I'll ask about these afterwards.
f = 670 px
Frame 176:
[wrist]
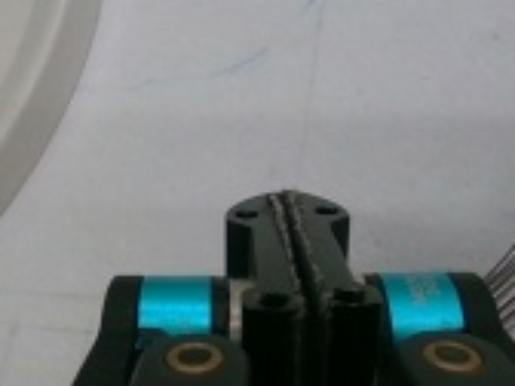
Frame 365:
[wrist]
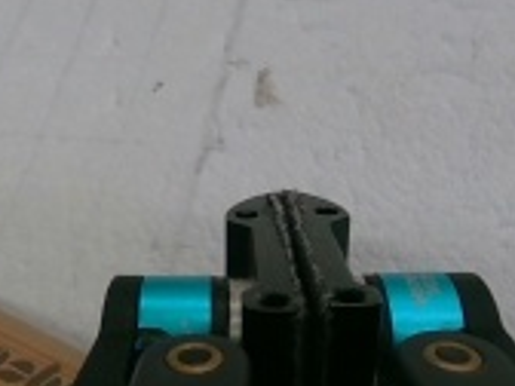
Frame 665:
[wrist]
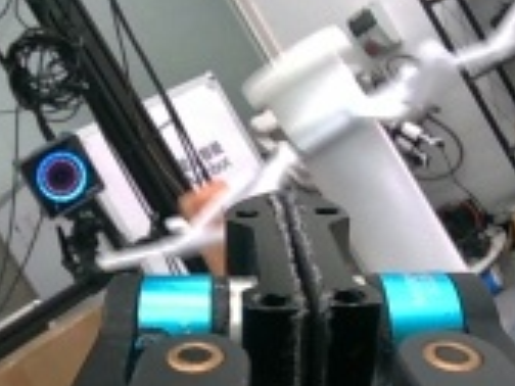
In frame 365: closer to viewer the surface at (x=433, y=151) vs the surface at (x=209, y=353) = the surface at (x=209, y=353)
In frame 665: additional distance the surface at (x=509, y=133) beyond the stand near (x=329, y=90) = 3032 millimeters
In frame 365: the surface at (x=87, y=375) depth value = 75 millimeters
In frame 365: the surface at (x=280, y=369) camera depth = 77 millimeters
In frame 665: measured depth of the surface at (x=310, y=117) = 141 millimeters
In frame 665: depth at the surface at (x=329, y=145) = 142 millimeters
